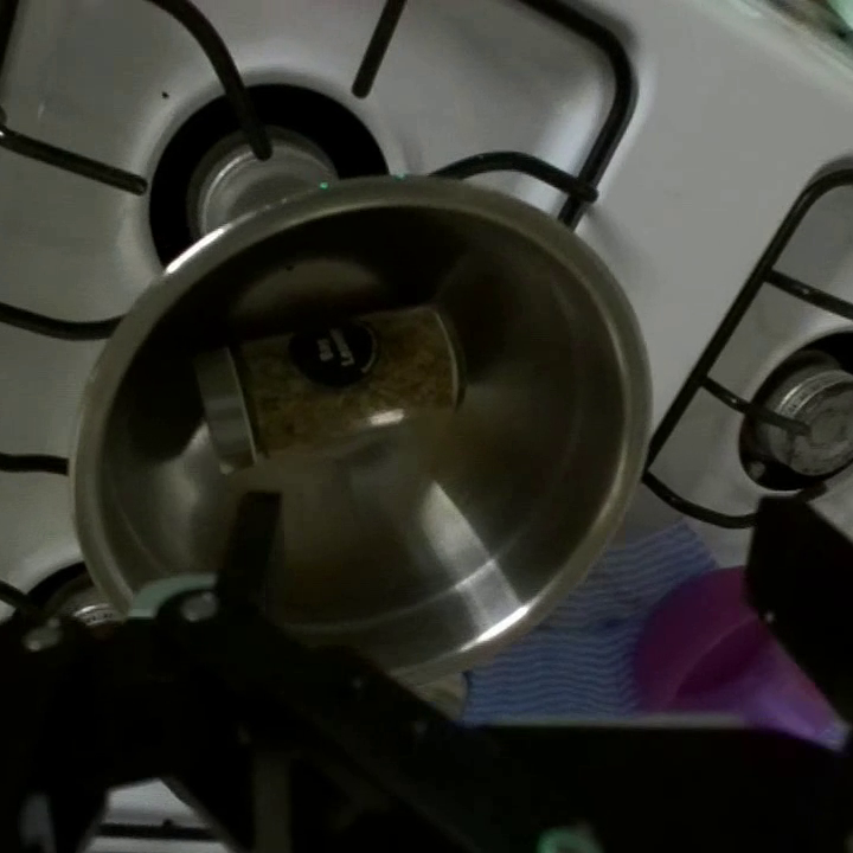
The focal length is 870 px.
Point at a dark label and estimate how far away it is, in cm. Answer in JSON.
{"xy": [333, 351], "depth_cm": 29.8}
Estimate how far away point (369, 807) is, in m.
0.080
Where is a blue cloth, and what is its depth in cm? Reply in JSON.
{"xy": [559, 677], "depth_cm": 46.3}
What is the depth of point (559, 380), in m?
0.302
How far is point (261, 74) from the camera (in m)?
0.329
